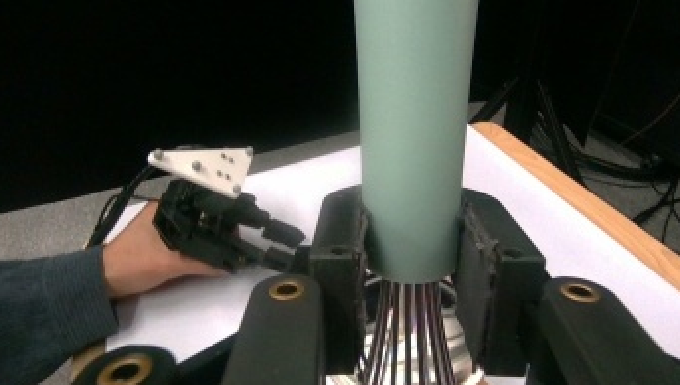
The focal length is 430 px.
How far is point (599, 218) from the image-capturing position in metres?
0.480

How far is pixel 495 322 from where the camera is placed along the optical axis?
77 millimetres

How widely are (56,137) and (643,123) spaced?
5.878 ft

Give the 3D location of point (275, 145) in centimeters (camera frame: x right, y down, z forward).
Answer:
(-21.3, -15.9, 146.7)

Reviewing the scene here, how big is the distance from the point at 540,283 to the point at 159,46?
1.252m

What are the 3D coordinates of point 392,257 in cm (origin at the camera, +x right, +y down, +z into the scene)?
(1.2, 1.5, 9.6)

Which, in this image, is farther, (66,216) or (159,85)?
(66,216)

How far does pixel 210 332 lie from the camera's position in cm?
38.6

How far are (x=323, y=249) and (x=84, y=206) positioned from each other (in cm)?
175.2

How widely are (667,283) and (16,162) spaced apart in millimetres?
1438

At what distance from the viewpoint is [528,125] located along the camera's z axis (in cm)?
155.3

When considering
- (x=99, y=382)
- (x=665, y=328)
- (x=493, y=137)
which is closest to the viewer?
(x=99, y=382)

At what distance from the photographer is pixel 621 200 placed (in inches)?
53.99

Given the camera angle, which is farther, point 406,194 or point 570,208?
point 570,208

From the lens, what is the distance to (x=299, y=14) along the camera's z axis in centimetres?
123.5

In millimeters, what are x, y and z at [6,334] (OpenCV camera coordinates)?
(-263, 113, 349)

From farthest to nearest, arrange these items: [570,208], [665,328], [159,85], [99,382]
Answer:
[159,85] → [570,208] → [665,328] → [99,382]

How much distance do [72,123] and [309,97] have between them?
0.666 meters

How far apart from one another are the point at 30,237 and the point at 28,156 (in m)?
0.414

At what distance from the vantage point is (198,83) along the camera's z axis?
1.247 meters

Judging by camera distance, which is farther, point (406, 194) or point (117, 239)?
point (117, 239)

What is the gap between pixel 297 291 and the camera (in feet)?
0.240

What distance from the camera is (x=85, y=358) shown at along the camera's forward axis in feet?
1.280
